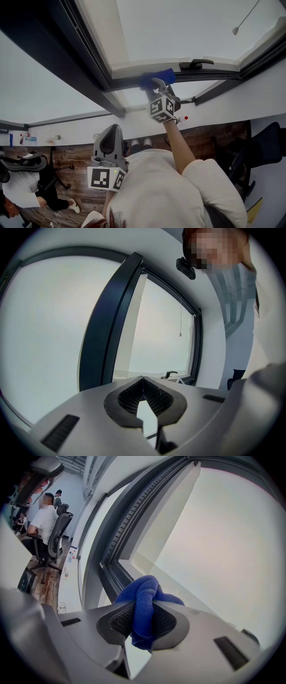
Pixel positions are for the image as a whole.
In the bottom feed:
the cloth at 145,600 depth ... 9.0 centimeters
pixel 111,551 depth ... 18.5 centimeters
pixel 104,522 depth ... 17.7 centimeters
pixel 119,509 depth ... 15.3 centimeters
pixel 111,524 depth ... 16.5 centimeters
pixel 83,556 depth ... 100.1 centimeters
